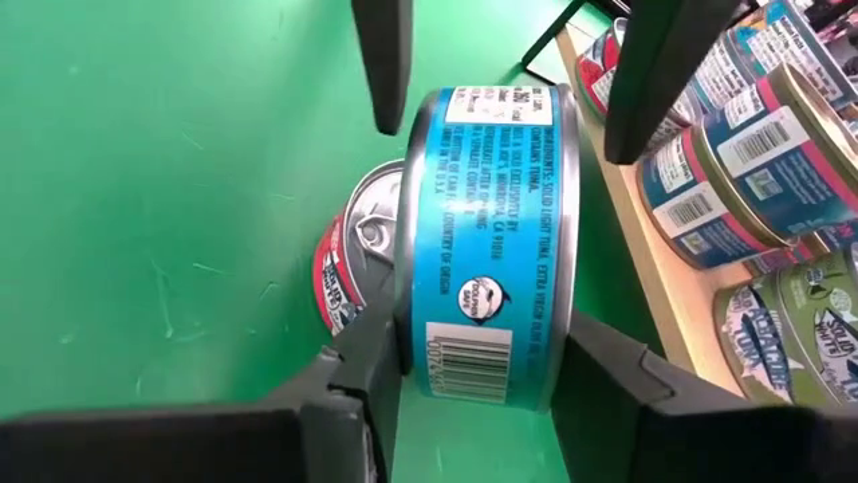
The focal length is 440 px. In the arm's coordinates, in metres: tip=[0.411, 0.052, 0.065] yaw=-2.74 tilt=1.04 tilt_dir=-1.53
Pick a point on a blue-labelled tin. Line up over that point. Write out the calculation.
Blue-labelled tin: at (489, 230)
Spot straight below the gripper: (470, 315)
Gap right in the image ≈ -0.015 m (measured in the arm's xy plane; from this camera angle, the point appears right of the landing spot)
Gap up in the image ≈ 0.003 m
Image right, in the arm's axes = (cos(yaw), sin(yaw)) = (cos(-2.74), sin(-2.74)) = (-0.920, -0.391)
Image up, in the arm's axes = (-sin(yaw), cos(yaw)) = (0.391, -0.920)
Move = gap right × image right + gap up × image up = -0.015 × (-0.920, -0.391) + 0.003 × (0.391, -0.920) = (0.015, 0.003) m
Goal = tip + move = (0.411, 0.052) + (0.015, 0.003) = (0.426, 0.055) m
Length of the move = √(0.015² + 0.003²) = 0.015 m
Already lined up (within 0.02 m)? 0.015 < 0.02, so yes
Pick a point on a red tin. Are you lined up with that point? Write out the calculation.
Red tin: at (351, 262)
Spot straight below the gripper: (470, 315)
Gap right in the image ≈ -0.019 m
Gap up in the image ≈ 0.029 m
Image right, in the arm's axes = (cos(yaw), sin(yaw)) = (cos(-2.74), sin(-2.74)) = (-0.920, -0.391)
Image up, in the arm's axes = (-sin(yaw), cos(yaw)) = (0.391, -0.920)
Move = gap right × image right + gap up × image up = -0.019 × (-0.920, -0.391) + 0.029 × (0.391, -0.920) = (0.029, -0.019) m
Goal = tip + move = (0.411, 0.052) + (0.029, -0.019) = (0.440, 0.033) m
Length of the move = √(0.029² + (-0.019)²) = 0.035 m
Lined up (within 0.02 m)? 0.035 ≥ 0.02, so no
